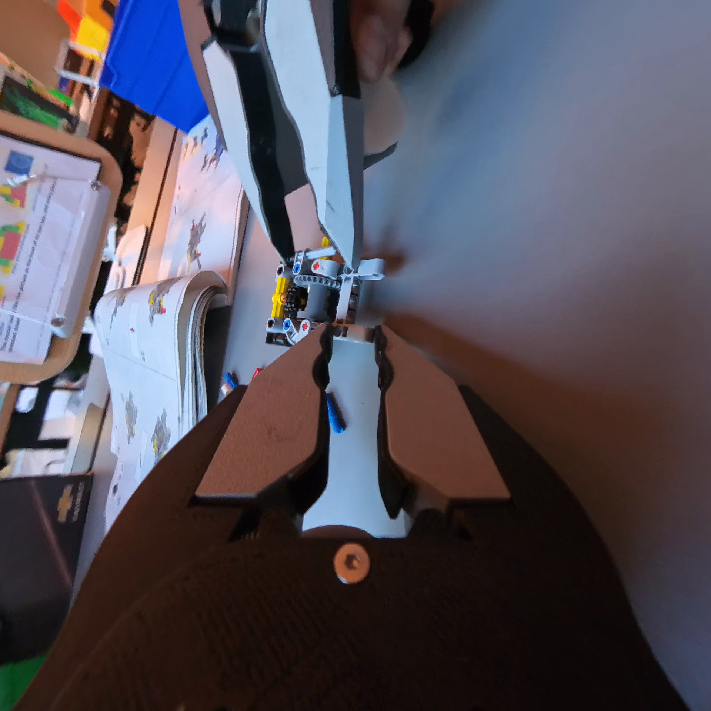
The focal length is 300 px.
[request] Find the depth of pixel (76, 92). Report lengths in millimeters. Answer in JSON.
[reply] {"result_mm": 1565}
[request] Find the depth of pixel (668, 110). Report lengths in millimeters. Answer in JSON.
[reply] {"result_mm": 100}
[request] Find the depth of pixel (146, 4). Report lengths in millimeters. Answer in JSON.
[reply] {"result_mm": 287}
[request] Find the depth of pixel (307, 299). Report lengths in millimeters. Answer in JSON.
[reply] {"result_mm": 164}
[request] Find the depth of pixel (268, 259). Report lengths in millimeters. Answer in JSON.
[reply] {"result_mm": 237}
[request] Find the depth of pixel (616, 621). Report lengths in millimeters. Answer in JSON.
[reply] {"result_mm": 47}
